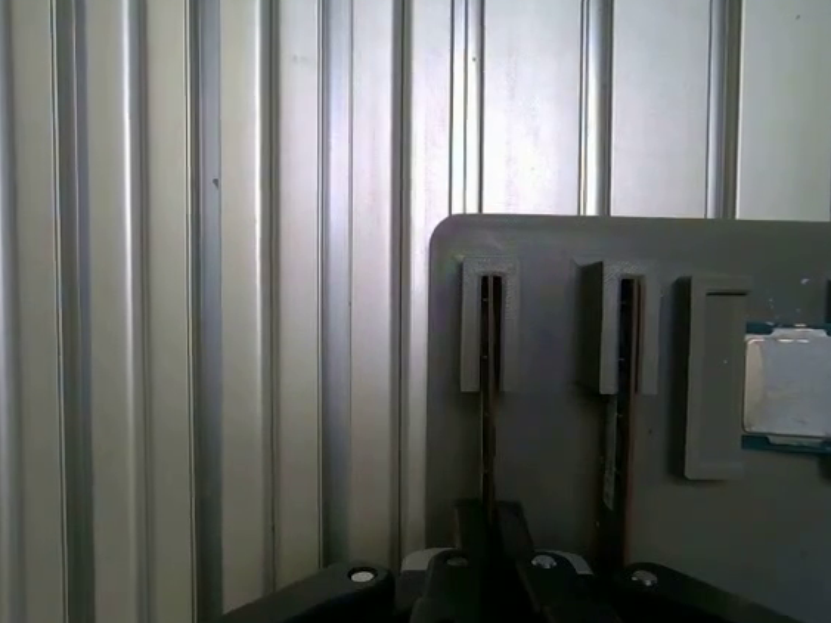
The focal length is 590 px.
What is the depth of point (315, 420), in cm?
17.8
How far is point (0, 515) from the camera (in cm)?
17.8
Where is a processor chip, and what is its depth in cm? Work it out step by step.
Position in the image: (808, 372)
Opposite edges: (804, 450), (809, 326)
Size in the image = sqrt((809 - 804)**2 + (450 - 326)**2) = 124 px
Real size ~ 3.6 cm
Distance from the camera = focal length * real size / size in the image = 590 * 3.6 / 124 = 17.1 cm
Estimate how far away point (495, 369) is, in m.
0.17
